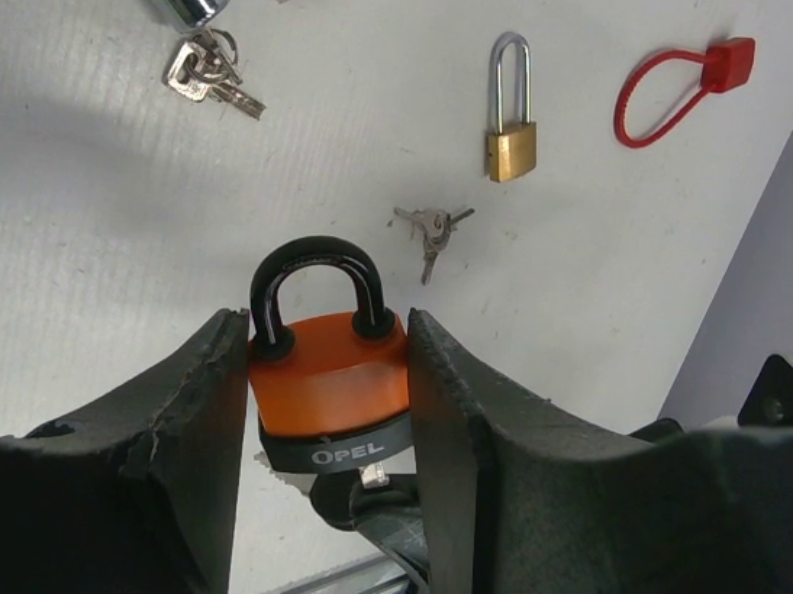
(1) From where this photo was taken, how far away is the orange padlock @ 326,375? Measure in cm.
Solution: Measured from the camera, the orange padlock @ 326,375 is 14.0 centimetres away.
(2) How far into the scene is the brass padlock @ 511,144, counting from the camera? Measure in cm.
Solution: The distance between the lens and the brass padlock @ 511,144 is 29.6 centimetres.
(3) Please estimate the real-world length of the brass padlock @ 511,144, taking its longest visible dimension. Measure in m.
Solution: The real-world length of the brass padlock @ 511,144 comes to approximately 0.074 metres.
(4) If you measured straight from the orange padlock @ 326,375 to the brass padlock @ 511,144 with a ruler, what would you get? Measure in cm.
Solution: The vector from the orange padlock @ 326,375 to the brass padlock @ 511,144 has a length of 20.3 centimetres.
